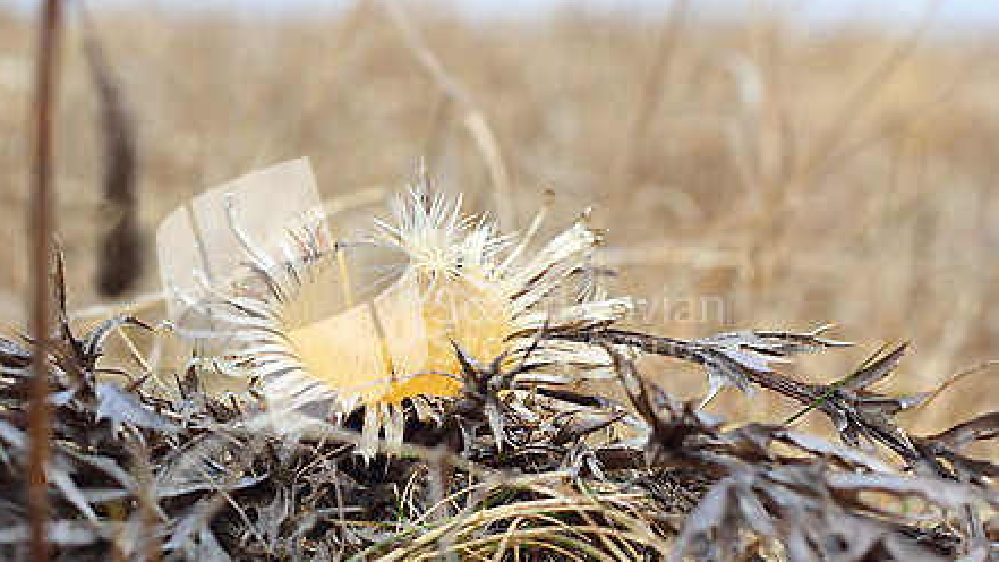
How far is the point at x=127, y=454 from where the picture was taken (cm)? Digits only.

16.8

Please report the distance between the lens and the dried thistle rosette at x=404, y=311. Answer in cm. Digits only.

19.8

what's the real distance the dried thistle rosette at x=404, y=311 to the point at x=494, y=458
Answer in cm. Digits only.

3.7

